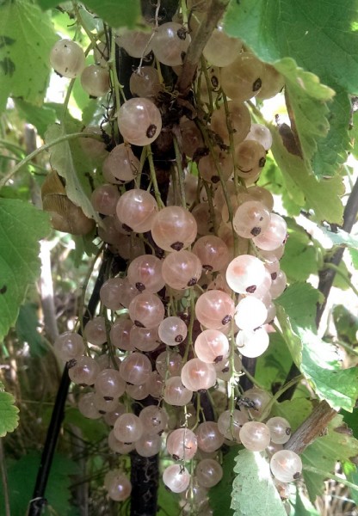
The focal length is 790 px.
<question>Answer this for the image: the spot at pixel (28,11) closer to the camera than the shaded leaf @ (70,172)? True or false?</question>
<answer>False</answer>
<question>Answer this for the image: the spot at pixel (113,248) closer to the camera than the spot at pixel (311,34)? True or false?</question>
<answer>False</answer>
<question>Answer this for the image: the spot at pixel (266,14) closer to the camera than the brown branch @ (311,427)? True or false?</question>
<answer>True</answer>
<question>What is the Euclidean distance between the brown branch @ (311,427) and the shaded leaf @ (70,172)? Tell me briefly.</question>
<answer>The Euclidean distance from the brown branch @ (311,427) to the shaded leaf @ (70,172) measures 8.4 cm.</answer>
